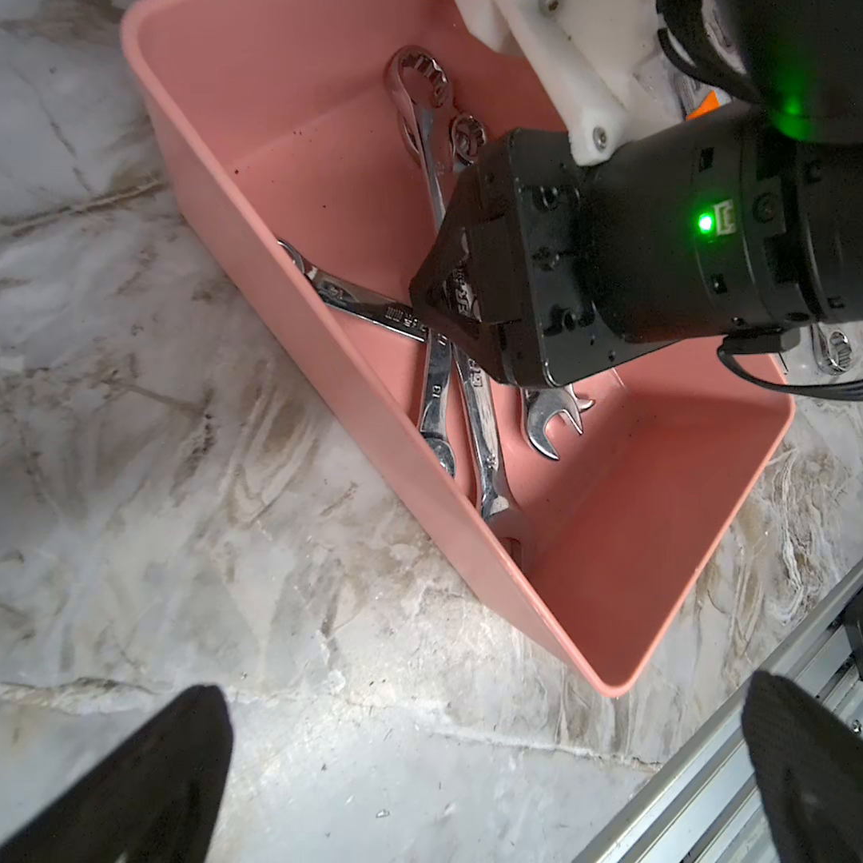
- end effector tip to the salmon-pink plastic storage box at pixel (260, 49) distance: 7.2 inches.
